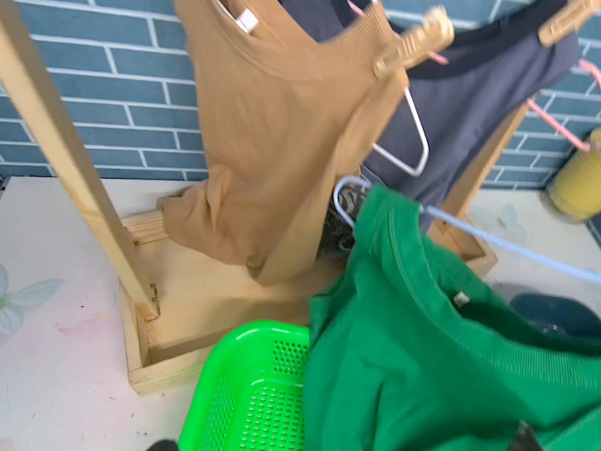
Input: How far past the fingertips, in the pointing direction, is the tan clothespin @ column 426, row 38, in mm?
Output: 196 millimeters
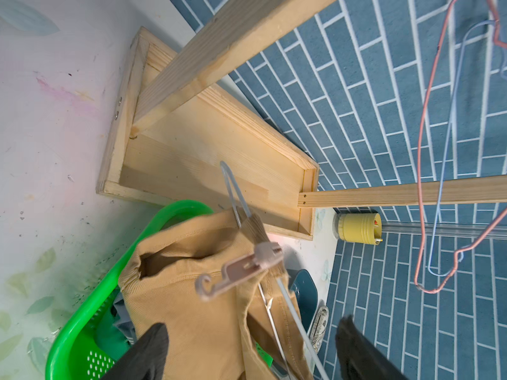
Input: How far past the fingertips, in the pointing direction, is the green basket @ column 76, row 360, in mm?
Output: 90 millimeters
